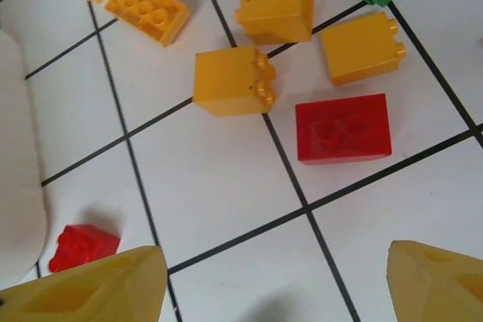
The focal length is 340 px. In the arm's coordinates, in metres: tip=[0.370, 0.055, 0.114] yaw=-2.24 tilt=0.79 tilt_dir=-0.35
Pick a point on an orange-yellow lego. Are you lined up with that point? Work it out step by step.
Orange-yellow lego: at (273, 14)
Where the gripper would land, going straight down: (331, 247)
Offset right in the image ~ -0.018 m
Offset up in the image ~ 0.130 m
Image right, in the arm's axes = (cos(yaw), sin(yaw)) = (cos(-2.24), sin(-2.24)) = (-0.620, -0.784)
Image up, in the arm's axes = (-sin(yaw), cos(yaw)) = (0.784, -0.620)
Move = offset right * image right + offset up * image up = -0.018 * (-0.620, -0.784) + 0.130 * (0.784, -0.620) = (0.113, -0.066) m
New position = tip + move = (0.370, 0.055) + (0.113, -0.066) = (0.483, -0.011) m
Length of the move = sqrt(0.113**2 + (-0.066)**2) = 0.131 m
Lined up (within 0.02 m)? 0.131 >= 0.02, so no
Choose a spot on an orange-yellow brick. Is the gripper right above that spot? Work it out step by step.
Orange-yellow brick: at (146, 8)
Where the gripper would land, going straight down: (331, 247)
Offset right in the image ~ -0.116 m
Offset up in the image ~ 0.164 m
Image right, in the arm's axes = (cos(yaw), sin(yaw)) = (cos(-2.24), sin(-2.24)) = (-0.620, -0.784)
Image up, in the arm's axes = (-sin(yaw), cos(yaw)) = (0.784, -0.620)
Move = offset right * image right + offset up * image up = -0.116 * (-0.620, -0.784) + 0.164 * (0.784, -0.620) = (0.200, -0.011) m
New position = tip + move = (0.370, 0.055) + (0.200, -0.011) = (0.570, 0.044) m
Length of the move = sqrt(0.200**2 + (-0.011)**2) = 0.200 m
Lined up (within 0.02 m)? 0.200 >= 0.02, so no
